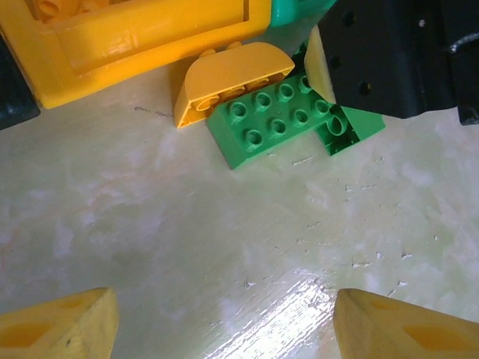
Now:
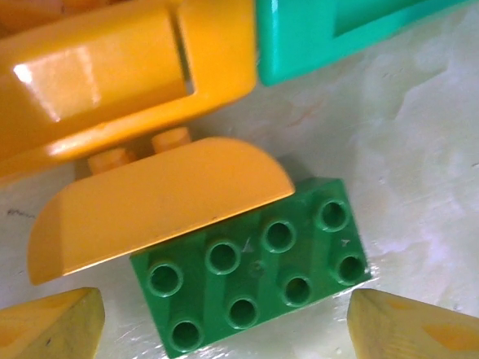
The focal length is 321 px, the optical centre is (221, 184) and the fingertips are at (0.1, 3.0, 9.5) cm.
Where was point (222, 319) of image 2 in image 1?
[270, 132]
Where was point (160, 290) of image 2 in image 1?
[237, 115]
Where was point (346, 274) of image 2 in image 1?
[321, 109]
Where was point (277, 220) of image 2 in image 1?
[284, 84]
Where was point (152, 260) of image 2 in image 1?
[229, 104]
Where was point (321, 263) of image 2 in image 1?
[308, 105]
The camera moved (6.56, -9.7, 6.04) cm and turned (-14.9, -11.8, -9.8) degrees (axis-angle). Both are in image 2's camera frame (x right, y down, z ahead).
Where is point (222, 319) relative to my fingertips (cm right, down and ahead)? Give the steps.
In image 1: (270, 132)
Lens distortion: small
Corrected for the turn = (270, 132) rotated by (14.9, 11.8, 9.8) degrees = (365, 51)
Shift in y = 51 - 319 = -268 px
Pixels from centre = 51 - 184 = -133 px
Depth = (focal length * move down - pixels from centre * move ahead) / shift = (321 * (-9.7) - (-133) * 6.04) / (-268) = (-3113.7 - (-803.32)) / (-268) = -2310.38 / (-268) = 8.6 cm
Right of the camera = (x - centre x) * depth / focal length = (222 - 221) * 8.6 / 321 = 0.0 cm
Down from the camera = (y - centre y) * depth / focal length = (319 - 184) * 8.6 / 321 = 3.6 cm
Offset = (right, down, depth) - fingertips = (0.0, 3.6, 8.6) - (0.1, 3.0, 9.5) = (-0.1, 0.6, -0.9) cm
Between the fingers? yes
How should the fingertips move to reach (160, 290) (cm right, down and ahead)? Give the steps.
In image 1: (237, 115)
Lens distortion: small
Corrected for the turn = (237, 115) rotated by (14.9, 11.8, 9.8) degrees = (331, 26)
Shift in y = 26 - 290 = -264 px
Pixels from centre = 26 - 184 = -158 px
Depth = (focal length * move down - pixels from centre * move ahead) / shift = (321 * (-9.7) - (-158) * 6.04) / (-264) = (-3113.7 - (-954.32)) / (-264) = -2159.38 / (-264) = 8.2 cm
Right of the camera = (x - centre x) * depth / focal length = (160 - 221) * 8.2 / 321 = -1.6 cm
Down from the camera = (y - centre y) * depth / focal length = (290 - 184) * 8.2 / 321 = 2.7 cm
Offset = (right, down, depth) - fingertips = (-1.6, 2.7, 8.2) - (0.1, 3.0, 9.5) = (-1.7, -0.3, -1.3) cm
Between the fingers? yes
